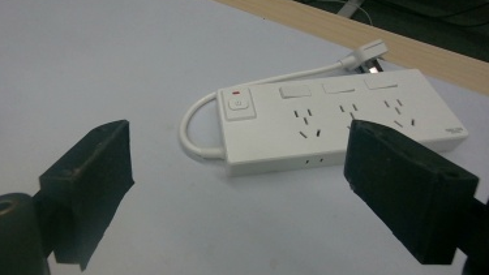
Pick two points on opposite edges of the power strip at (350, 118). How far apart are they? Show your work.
Physical size: about 21.0 cm
Opposite edges: (221, 132), (447, 109)
Size in the image = sqrt((447 - 221)^2 + (132 - 109)^2) = 227 px
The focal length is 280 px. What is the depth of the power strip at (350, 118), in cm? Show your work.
Depth = focal length * physical size / size in the image = 280 * 21.0 / 227 = 25.9 cm
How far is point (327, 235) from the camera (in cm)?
22.2
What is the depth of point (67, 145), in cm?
27.9
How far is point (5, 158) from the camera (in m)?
0.272
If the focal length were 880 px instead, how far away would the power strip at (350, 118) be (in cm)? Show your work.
Depth = focal length * physical size / size in the image = 880 * 21.0 / 227 = 81.4 cm
